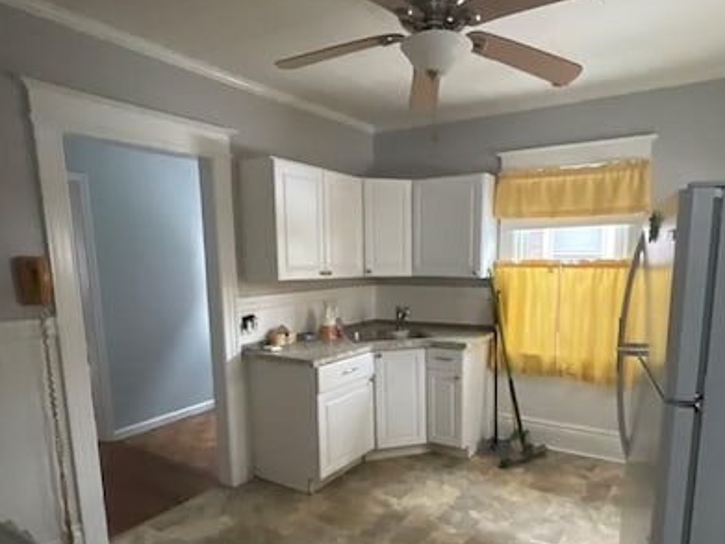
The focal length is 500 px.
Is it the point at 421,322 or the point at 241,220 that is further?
the point at 421,322

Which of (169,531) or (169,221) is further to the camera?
(169,221)

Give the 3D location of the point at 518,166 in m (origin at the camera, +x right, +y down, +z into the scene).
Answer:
(1.15, -0.75, 3.66)

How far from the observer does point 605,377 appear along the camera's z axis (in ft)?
10.7

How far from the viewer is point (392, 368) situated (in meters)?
3.43

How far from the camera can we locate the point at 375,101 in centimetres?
370

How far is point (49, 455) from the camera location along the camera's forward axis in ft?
7.84

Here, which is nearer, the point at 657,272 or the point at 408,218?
the point at 657,272

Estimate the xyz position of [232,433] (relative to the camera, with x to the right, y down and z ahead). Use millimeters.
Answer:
(-816, 1049, 3187)

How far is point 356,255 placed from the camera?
378cm

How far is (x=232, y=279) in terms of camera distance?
3230 millimetres

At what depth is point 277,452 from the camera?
3.16 m

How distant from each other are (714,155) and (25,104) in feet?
11.8

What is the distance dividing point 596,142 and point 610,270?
858mm

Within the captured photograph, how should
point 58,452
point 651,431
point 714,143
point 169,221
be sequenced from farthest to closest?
point 169,221, point 714,143, point 58,452, point 651,431

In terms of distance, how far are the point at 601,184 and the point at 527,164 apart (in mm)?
560

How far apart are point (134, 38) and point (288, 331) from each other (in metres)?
1.85

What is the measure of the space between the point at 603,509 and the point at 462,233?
206cm

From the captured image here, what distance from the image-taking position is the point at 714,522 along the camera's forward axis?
98cm

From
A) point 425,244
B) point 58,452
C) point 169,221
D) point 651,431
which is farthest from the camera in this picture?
point 169,221

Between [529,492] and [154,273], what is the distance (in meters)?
3.55

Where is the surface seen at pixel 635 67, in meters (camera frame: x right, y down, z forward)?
(1.59, -1.16, 2.91)

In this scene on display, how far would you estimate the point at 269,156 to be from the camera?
3269 mm
